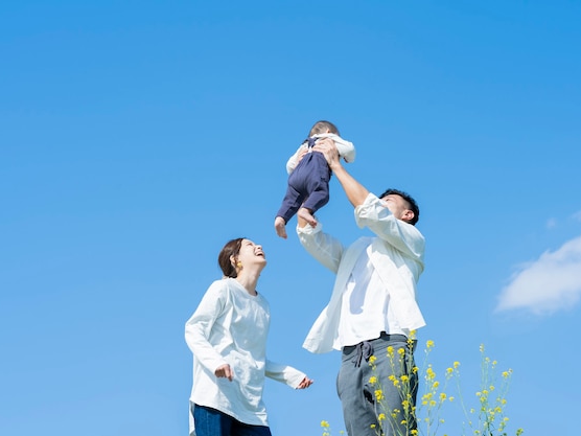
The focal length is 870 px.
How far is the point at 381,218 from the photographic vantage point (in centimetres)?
562

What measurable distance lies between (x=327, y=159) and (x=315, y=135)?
0.64m

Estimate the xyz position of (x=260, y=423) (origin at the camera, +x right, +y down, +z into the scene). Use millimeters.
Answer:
(-197, 1362, 5727)

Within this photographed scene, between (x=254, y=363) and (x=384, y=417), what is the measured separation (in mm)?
1168

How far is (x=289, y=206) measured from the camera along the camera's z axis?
21.5 feet

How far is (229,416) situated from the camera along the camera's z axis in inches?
220

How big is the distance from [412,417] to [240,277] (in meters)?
1.70

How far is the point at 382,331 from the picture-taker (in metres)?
5.47

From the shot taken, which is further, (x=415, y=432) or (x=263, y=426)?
(x=263, y=426)

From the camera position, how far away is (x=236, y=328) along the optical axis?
19.3 feet

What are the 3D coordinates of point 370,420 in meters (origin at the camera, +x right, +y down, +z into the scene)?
(0.49, 1.25, 5.33)

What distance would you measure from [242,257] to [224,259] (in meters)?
0.18

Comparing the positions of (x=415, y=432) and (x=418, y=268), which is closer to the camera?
(x=415, y=432)

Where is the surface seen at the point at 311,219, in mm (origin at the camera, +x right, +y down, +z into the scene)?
(150, 7, 6037)

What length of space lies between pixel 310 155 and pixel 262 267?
1012 mm

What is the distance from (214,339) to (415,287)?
4.55 feet

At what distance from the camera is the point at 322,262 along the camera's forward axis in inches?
240

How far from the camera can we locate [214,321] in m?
5.82

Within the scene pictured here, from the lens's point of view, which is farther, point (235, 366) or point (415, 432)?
point (235, 366)

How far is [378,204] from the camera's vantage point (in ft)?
18.6

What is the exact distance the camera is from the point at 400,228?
5.75 meters
